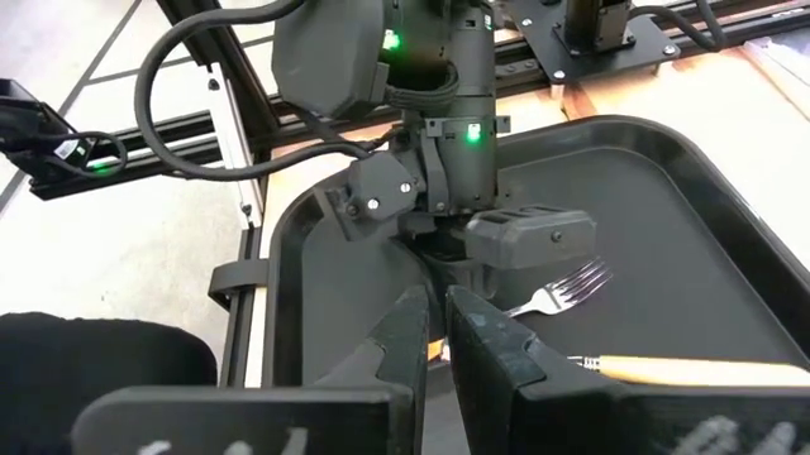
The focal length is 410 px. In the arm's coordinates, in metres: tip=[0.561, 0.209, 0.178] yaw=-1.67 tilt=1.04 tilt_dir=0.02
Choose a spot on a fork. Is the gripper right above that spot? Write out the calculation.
Fork: pixel (566, 291)
Where the gripper would land: (479, 440)
Error right in the image ≈ 0.073 m
Error up in the image ≈ 0.096 m
Image right, in the arm's axes = (cos(yaw), sin(yaw)) = (cos(-1.67), sin(-1.67)) = (-0.099, -0.995)
Image up, in the arm's axes = (-sin(yaw), cos(yaw)) = (0.995, -0.099)
Move = error right * image right + error up * image up = 0.073 * (-0.099, -0.995) + 0.096 * (0.995, -0.099) = (0.088, -0.082) m
New position = tip + move = (0.561, 0.209) + (0.088, -0.082) = (0.649, 0.127) m
Length of the move = sqrt(0.088^2 + (-0.082)^2) = 0.120 m
Lined up (within 0.02 m)? 0.120 >= 0.02, so no
